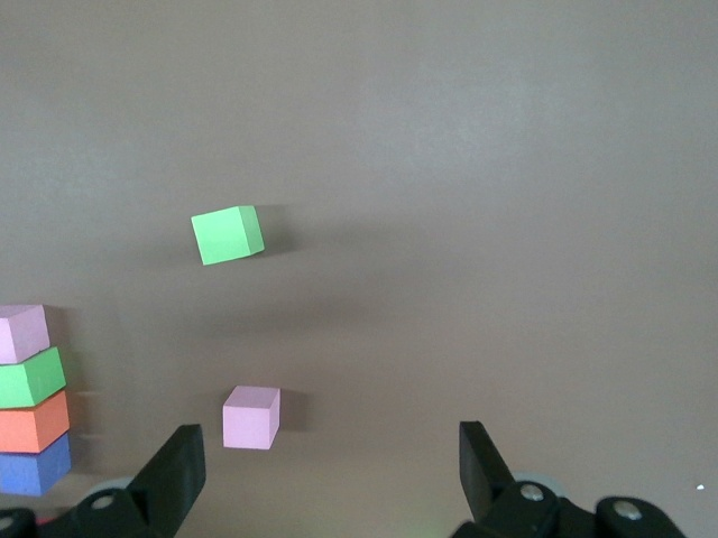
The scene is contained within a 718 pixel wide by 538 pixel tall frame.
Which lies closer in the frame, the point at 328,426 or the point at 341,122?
the point at 341,122

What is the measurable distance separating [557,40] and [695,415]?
52.5 centimetres

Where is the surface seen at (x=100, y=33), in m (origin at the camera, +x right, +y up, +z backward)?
(-0.320, 0.291, -0.526)

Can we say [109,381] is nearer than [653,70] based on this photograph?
No

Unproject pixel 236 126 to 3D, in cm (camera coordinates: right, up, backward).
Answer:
(-15.7, 18.1, -54.1)

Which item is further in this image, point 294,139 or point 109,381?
point 109,381

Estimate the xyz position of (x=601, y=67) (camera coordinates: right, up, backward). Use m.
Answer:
(0.280, 0.237, -0.502)

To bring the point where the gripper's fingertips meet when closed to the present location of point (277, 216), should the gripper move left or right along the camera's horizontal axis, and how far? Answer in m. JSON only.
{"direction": "left", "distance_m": 0.098}

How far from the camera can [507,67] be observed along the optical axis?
20.00 inches

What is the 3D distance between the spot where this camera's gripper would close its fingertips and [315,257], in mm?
417

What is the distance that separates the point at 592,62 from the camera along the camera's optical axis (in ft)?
1.644

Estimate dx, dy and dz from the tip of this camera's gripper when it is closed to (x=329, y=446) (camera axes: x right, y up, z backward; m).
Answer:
(-0.036, -0.196, -0.466)

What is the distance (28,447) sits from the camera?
574 millimetres

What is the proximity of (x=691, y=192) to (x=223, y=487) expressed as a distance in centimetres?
75.8

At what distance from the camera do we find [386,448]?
24.60 inches

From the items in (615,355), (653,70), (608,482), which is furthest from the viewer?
(608,482)

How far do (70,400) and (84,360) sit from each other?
71 mm

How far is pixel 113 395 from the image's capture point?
63.2 centimetres

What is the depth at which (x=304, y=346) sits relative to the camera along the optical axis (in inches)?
23.55

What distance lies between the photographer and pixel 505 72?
0.509 m

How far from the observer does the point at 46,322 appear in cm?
61.2

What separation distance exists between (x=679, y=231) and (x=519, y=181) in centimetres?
21.0

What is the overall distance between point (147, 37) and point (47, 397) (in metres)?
0.504

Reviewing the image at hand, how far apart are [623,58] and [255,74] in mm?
434

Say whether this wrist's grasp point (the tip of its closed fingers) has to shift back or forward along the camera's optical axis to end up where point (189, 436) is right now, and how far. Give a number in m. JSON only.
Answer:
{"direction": "back", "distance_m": 0.025}

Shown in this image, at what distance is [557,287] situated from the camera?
1.839 feet

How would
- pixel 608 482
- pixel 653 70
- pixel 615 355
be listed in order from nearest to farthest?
1. pixel 653 70
2. pixel 615 355
3. pixel 608 482
